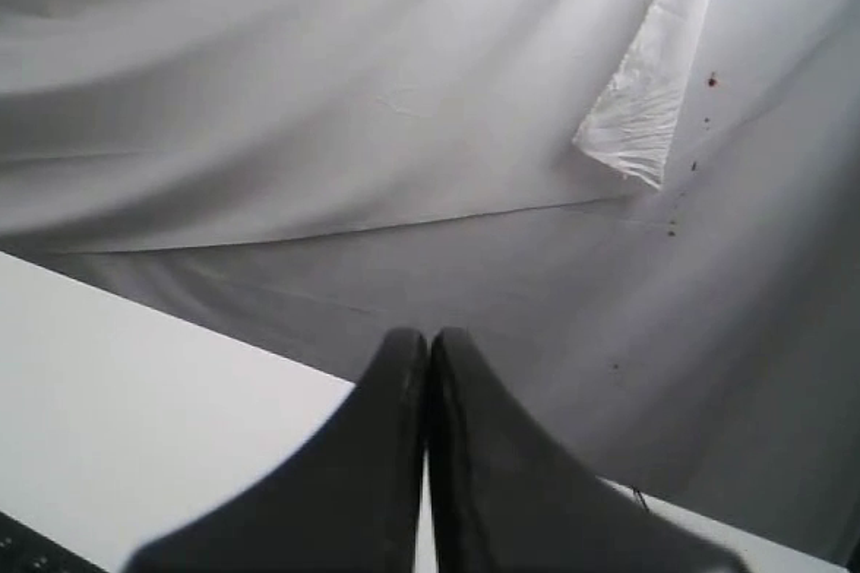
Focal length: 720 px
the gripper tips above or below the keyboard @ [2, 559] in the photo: Above.
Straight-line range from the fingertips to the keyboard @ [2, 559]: 17.2 inches.
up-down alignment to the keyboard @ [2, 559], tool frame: 10.7 inches down.
